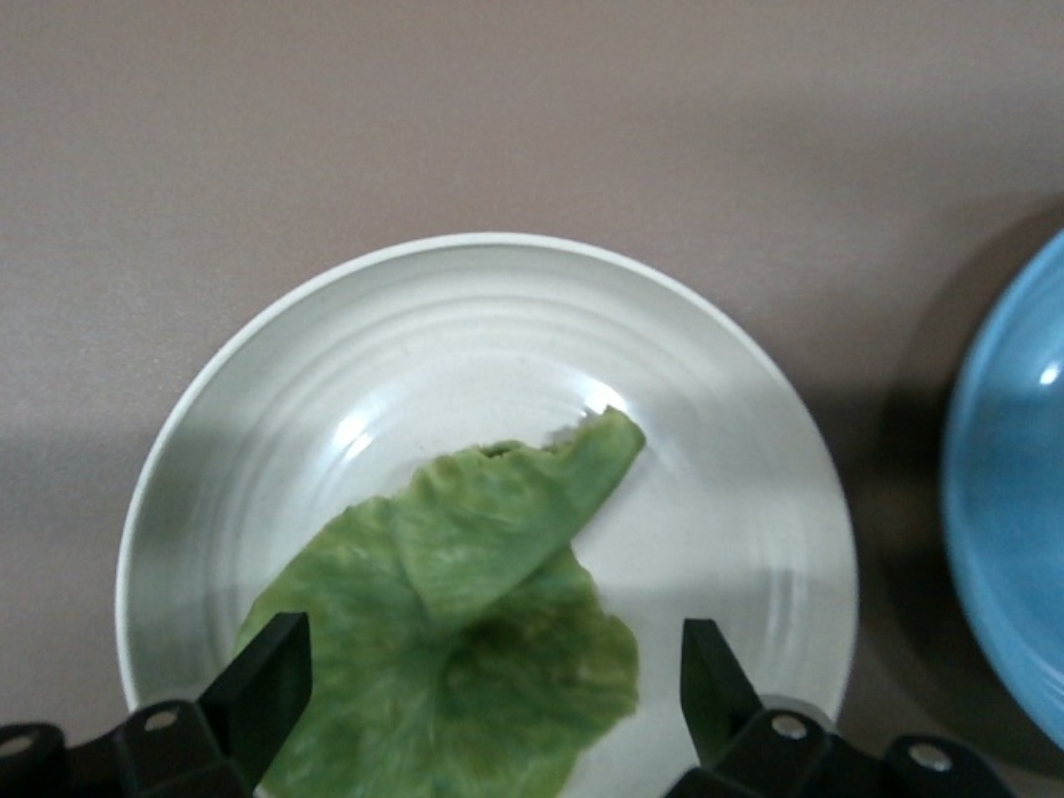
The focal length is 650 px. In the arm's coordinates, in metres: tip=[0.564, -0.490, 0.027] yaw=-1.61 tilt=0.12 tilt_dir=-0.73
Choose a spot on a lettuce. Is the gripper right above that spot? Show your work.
Lettuce: at (451, 632)
Where the gripper would land: (496, 630)
Gap right in the picture ≈ -0.012 m
Gap up in the picture ≈ 0.000 m
Picture right, in the arm's axes = (cos(yaw), sin(yaw)) = (cos(-1.61), sin(-1.61)) = (-0.039, -0.999)
Picture up, in the arm's axes = (-sin(yaw), cos(yaw)) = (0.999, -0.039)
Move = gap right × picture right + gap up × picture up = -0.012 × (-0.039, -0.999) + 0.000 × (0.999, -0.039) = (0.000, 0.012) m
Goal = tip + move = (0.564, -0.490) + (0.000, 0.012) = (0.564, -0.478) m
Distance to move = √(0.000² + 0.012²) = 0.012 m
Lined up (within 0.02 m)? 0.012 < 0.02, so yes
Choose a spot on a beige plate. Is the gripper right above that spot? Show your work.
Beige plate: at (699, 433)
Where the gripper would land: (496, 630)
Gap right in the picture ≈ 0.058 m
Gap up in the picture ≈ 0.053 m
Picture right, in the arm's axes = (cos(yaw), sin(yaw)) = (cos(-1.61), sin(-1.61)) = (-0.039, -0.999)
Picture up, in the arm's axes = (-sin(yaw), cos(yaw)) = (0.999, -0.039)
Move = gap right × picture right + gap up × picture up = 0.058 × (-0.039, -0.999) + 0.053 × (0.999, -0.039) = (0.051, -0.060) m
Goal = tip + move = (0.564, -0.490) + (0.051, -0.060) = (0.615, -0.550) m
Distance to move = √(0.051² + (-0.060)²) = 0.079 m
Lined up (within 0.02 m)? 0.079 ≥ 0.02, so no
